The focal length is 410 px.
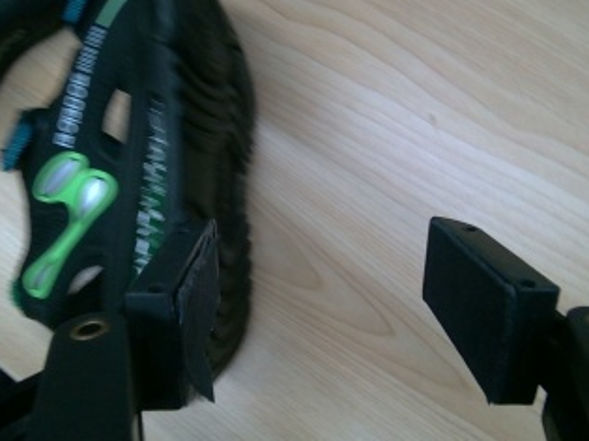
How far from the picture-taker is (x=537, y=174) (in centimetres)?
20.2

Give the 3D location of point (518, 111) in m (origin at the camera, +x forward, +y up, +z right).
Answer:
(0.208, 0.056, 0.115)

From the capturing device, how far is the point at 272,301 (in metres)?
0.192

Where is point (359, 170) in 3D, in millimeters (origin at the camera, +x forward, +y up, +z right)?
(204, 25, 33)

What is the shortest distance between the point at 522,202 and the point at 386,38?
110 mm

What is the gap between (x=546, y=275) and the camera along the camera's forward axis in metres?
0.193

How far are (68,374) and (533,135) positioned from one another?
22.3 centimetres

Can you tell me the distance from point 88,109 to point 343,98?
0.123 m

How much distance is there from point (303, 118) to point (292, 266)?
0.249 feet

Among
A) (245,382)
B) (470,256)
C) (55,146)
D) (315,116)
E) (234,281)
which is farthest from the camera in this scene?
(315,116)

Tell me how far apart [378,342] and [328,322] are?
2.5 centimetres

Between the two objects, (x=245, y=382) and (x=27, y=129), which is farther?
(x=245, y=382)

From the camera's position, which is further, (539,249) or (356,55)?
(356,55)

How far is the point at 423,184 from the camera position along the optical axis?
20.2 cm

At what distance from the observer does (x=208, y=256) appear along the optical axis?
9.0 centimetres

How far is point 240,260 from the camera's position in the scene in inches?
6.70

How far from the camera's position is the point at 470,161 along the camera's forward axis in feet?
0.669

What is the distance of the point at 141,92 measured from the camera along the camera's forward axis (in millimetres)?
130

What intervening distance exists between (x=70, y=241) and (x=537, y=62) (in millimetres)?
236

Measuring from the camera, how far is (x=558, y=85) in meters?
0.211

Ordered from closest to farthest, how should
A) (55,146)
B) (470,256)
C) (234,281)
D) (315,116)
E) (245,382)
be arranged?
(470,256)
(55,146)
(234,281)
(245,382)
(315,116)

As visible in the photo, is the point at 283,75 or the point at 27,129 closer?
the point at 27,129

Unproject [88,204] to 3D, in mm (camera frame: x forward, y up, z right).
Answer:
(137, 5, -70)
